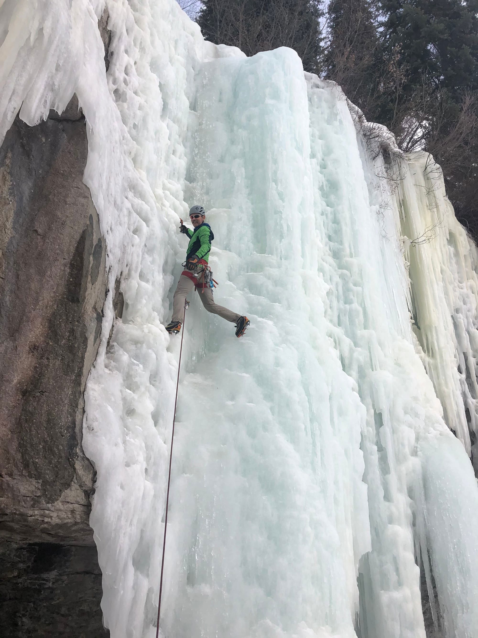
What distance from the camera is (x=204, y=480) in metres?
3.24

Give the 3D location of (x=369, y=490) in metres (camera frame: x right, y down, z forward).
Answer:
(1.14, 1.50, 4.42)

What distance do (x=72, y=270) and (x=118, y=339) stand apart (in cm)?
59

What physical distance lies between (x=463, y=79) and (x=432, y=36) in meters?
0.99

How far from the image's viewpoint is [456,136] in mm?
8531

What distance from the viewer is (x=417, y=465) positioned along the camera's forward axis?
4.78 m

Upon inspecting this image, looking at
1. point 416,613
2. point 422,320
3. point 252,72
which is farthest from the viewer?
point 422,320

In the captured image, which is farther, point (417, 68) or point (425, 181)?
point (417, 68)

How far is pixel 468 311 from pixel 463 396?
141 centimetres

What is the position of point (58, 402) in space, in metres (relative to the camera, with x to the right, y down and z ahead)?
(-0.96, 0.44, 2.67)

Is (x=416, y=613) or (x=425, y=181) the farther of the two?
(x=425, y=181)

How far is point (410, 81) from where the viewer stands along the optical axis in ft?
31.7

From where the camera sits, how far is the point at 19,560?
3234 mm

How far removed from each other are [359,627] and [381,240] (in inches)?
164

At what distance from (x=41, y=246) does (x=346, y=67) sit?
294 inches

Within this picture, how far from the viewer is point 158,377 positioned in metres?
3.30

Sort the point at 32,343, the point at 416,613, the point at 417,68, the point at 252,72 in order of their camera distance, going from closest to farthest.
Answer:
the point at 32,343, the point at 416,613, the point at 252,72, the point at 417,68

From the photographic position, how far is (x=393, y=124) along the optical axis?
8.58 meters

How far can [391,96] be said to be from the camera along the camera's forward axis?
9.04 m

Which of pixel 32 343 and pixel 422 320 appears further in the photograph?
pixel 422 320

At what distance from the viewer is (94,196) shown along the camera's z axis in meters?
3.02

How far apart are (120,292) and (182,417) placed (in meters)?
0.95

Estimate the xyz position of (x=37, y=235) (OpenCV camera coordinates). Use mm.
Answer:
(-1088, -454, 2721)
